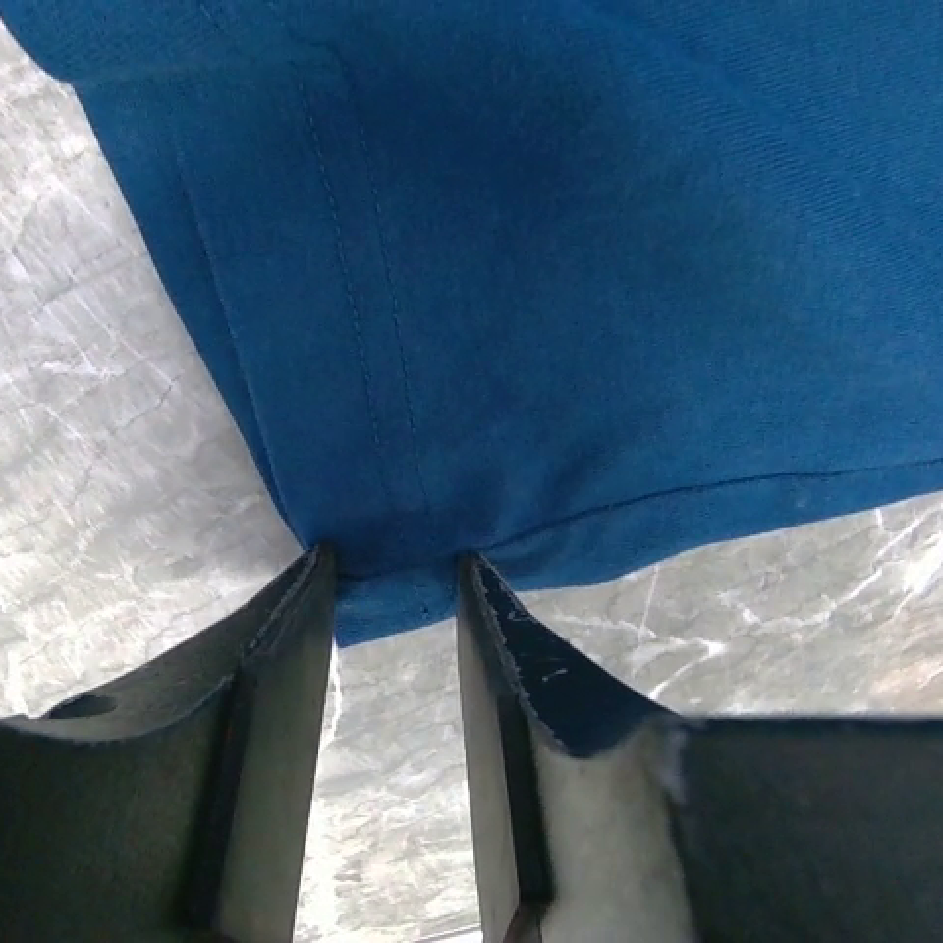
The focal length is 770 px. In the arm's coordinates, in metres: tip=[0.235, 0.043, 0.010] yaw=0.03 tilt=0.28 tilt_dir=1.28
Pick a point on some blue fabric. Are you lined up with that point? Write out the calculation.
Blue fabric: pixel (574, 289)
Where the gripper would land: (394, 563)
Error right in the picture ≈ 0.030 m
Error up in the picture ≈ 0.054 m
Picture right, in the arm's axes = (cos(yaw), sin(yaw)) = (cos(0.03), sin(0.03)) = (1.000, 0.030)
Picture up, in the arm's axes = (-sin(yaw), cos(yaw)) = (-0.030, 1.000)
Move = error right · picture right + error up · picture up = 0.030 · (1.000, 0.030) + 0.054 · (-0.030, 1.000) = (0.028, 0.055) m
Goal = tip + move = (0.235, 0.043) + (0.028, 0.055) = (0.263, 0.098) m
Distance to move = √(0.028² + 0.055²) = 0.062 m
Lined up (within 0.02 m)? 0.062 ≥ 0.02, so no
